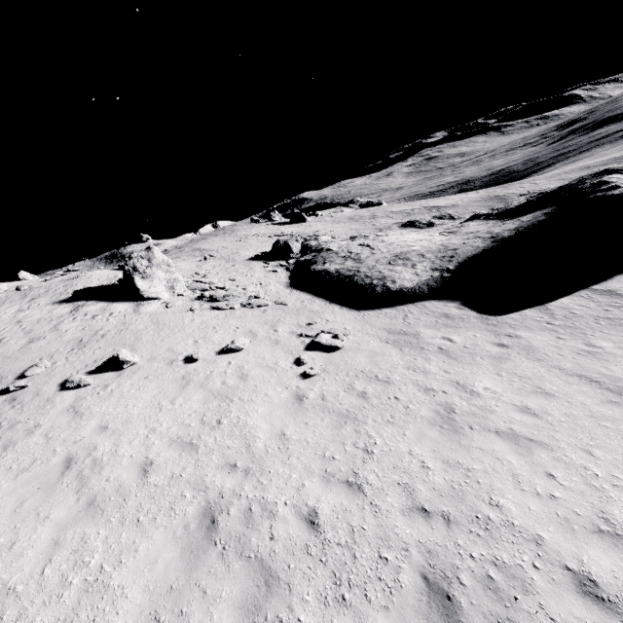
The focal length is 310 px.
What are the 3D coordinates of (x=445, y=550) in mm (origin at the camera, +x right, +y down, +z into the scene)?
(2169, 3872, 5047)

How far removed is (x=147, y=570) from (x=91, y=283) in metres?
21.1

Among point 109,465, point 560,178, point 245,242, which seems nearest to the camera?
point 109,465

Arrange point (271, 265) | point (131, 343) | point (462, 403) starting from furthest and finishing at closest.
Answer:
1. point (271, 265)
2. point (131, 343)
3. point (462, 403)

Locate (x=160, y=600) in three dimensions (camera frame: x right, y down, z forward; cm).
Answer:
(-238, 454, 490)

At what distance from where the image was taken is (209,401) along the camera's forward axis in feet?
32.0

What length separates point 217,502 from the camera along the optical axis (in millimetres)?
6457

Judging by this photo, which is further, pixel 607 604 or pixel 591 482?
pixel 591 482

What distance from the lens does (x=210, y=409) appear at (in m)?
9.38

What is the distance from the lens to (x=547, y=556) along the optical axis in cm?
472

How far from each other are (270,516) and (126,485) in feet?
11.4

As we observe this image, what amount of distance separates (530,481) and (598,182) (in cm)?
2205

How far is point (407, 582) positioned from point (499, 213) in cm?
2998

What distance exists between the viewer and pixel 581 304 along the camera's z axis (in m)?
14.3

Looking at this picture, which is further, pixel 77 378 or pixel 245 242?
pixel 245 242

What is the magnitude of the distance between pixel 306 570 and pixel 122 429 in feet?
21.0

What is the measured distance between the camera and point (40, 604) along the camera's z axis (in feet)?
16.4

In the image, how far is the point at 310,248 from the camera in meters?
31.0

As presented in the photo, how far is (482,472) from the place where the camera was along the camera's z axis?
20.6 feet

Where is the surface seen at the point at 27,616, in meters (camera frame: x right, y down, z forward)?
(-4.42, 4.75, 4.85)

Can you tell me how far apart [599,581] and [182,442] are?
8.29 m

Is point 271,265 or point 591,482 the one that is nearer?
point 591,482

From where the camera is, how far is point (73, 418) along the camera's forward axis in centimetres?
930
